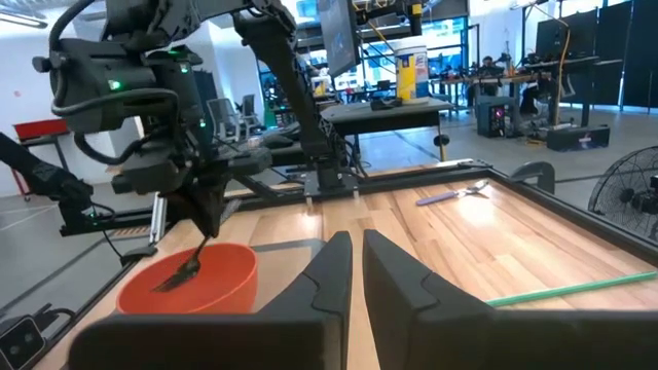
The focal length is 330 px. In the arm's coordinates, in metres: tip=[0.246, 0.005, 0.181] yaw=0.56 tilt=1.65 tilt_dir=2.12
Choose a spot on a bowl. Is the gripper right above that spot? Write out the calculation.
Bowl: pixel (196, 294)
Where the gripper would land: below the picture
Error right in the picture ≈ -0.201 m
Error up in the picture ≈ 0.268 m
Picture right, in the arm's axes = (cos(yaw), sin(yaw)) = (cos(0.56), sin(0.56)) = (0.847, 0.531)
Picture up, in the arm's axes = (-sin(yaw), cos(yaw)) = (-0.531, 0.847)
Move = error right · picture right + error up · picture up = -0.201 · (0.847, 0.531) + 0.268 · (-0.531, 0.847) = (-0.313, 0.120) m
New position = tip + move = (0.246, 0.005) + (-0.313, 0.120) = (-0.067, 0.125) m
Length of the move = √((-0.313)² + 0.120²) = 0.335 m
Lined up (within 0.02 m)? 0.335 ≥ 0.02, so no
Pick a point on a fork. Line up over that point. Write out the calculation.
Fork: pixel (187, 269)
Where the gripper would land: below the picture
Error right in the picture ≈ -0.205 m
Error up in the picture ≈ 0.269 m
Picture right, in the arm's axes = (cos(yaw), sin(yaw)) = (cos(0.56), sin(0.56)) = (0.847, 0.531)
Picture up, in the arm's axes = (-sin(yaw), cos(yaw)) = (-0.531, 0.847)
Move = error right · picture right + error up · picture up = -0.205 · (0.847, 0.531) + 0.269 · (-0.531, 0.847) = (-0.316, 0.119) m
New position = tip + move = (0.246, 0.005) + (-0.316, 0.119) = (-0.070, 0.124) m
Length of the move = √((-0.316)² + 0.119²) = 0.338 m
Already lined up (within 0.02 m)? 0.338 ≥ 0.02, so no
